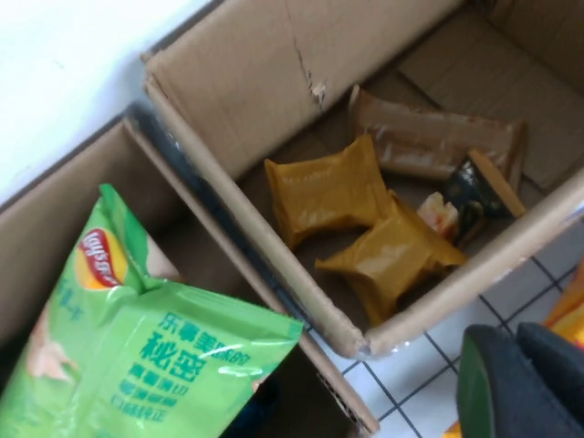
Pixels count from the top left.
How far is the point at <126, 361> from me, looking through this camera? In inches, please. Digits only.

10.2

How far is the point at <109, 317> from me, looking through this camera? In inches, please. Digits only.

10.1

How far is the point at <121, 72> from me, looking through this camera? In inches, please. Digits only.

11.1

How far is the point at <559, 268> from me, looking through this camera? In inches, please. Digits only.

16.1

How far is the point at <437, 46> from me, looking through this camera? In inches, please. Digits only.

17.0

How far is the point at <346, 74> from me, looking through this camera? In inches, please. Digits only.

15.4

